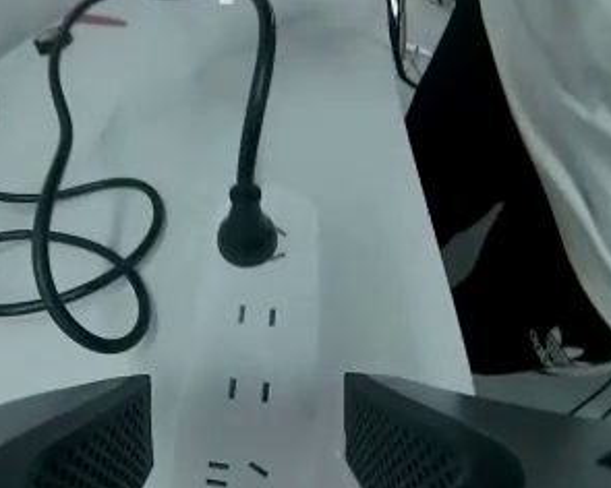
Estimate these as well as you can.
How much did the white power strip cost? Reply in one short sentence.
The photo doesn't show what the power strip cost.
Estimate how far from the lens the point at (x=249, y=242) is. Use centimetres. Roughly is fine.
16 centimeters.
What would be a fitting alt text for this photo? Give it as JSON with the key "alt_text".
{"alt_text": "Two dark gripper fingers reach over a white table holding a white power strip and a black cable, with a person in dark clothing with a white logo at the right."}
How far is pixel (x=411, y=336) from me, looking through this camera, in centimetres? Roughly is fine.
17 centimeters.
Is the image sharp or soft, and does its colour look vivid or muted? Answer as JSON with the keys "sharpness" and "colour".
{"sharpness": "soft", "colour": "muted"}
